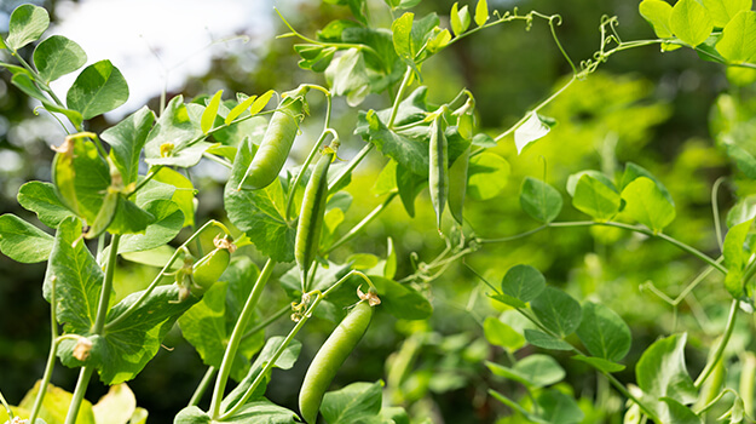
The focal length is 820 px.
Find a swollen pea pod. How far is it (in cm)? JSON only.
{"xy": [312, 213], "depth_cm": 37.7}
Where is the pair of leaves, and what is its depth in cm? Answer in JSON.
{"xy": [84, 308], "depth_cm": 36.9}
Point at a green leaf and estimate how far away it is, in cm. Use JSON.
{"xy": [224, 319], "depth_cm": 48.3}
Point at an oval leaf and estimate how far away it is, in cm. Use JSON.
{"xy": [97, 90], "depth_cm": 39.2}
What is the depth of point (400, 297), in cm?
47.8
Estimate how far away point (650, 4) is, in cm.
45.7
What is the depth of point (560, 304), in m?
0.520
